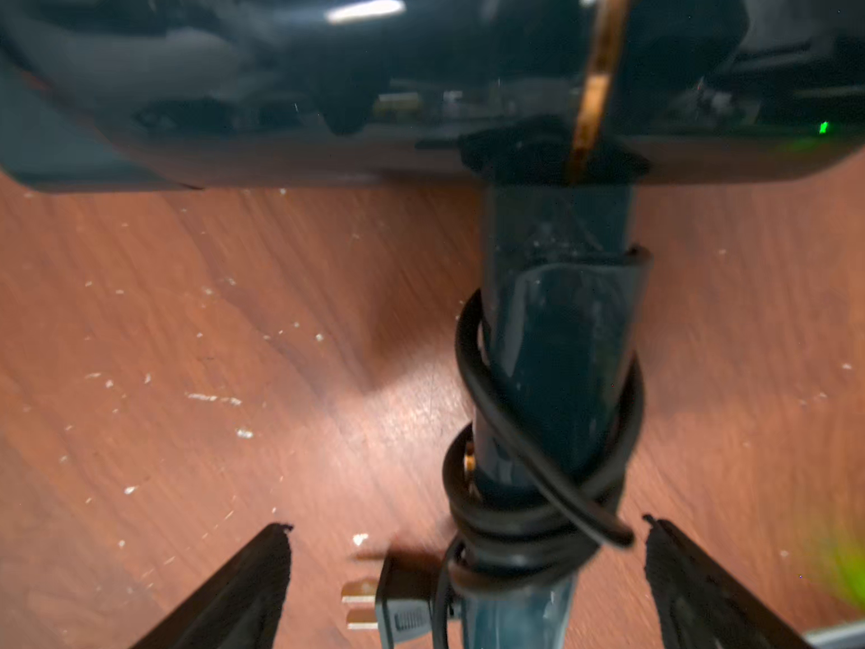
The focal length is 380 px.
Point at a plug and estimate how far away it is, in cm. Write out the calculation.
Pixel: (396, 598)
Edge pixels: (378, 578), (421, 636)
Size in pixels = √((421 − 378)² + (636 − 578)²) = 72 px
Real size ≈ 2.8 cm
Distance = focal length × real size / size in pixels = 380 × 2.8 / 72 = 14.8 cm
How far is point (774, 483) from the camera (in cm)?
12.4
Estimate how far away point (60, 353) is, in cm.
11.9
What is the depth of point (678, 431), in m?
0.119
